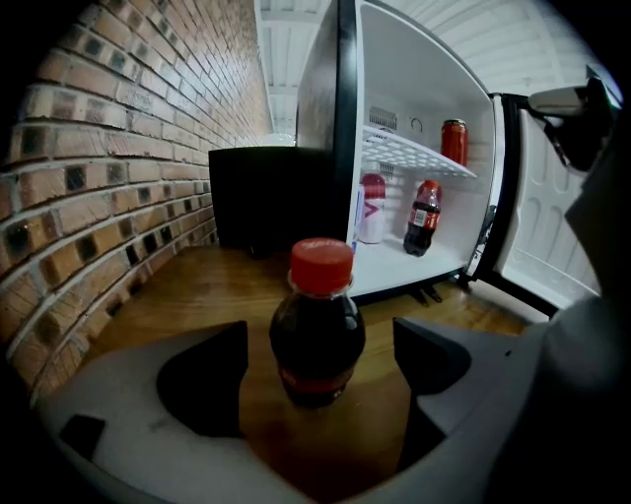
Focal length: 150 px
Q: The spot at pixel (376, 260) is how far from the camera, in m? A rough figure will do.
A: Around 0.28 m.
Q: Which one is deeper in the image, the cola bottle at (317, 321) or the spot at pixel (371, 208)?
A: The spot at pixel (371, 208).
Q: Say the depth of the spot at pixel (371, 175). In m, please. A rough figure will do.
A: Around 0.29 m.
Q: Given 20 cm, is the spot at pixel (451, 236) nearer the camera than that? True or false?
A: False.
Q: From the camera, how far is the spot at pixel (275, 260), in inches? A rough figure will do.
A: Around 15 in.
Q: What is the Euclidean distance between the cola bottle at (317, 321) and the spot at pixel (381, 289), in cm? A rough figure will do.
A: Around 16 cm.
